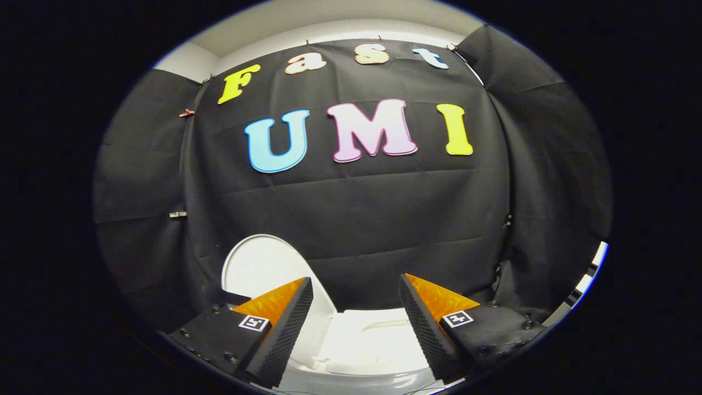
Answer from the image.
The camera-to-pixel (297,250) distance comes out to 750mm.
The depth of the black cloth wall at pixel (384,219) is 744mm.
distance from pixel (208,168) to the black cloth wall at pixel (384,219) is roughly 964mm
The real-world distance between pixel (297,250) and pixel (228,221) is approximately 402mm.
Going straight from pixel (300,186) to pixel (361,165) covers 274mm.
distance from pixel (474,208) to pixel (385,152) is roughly 524mm
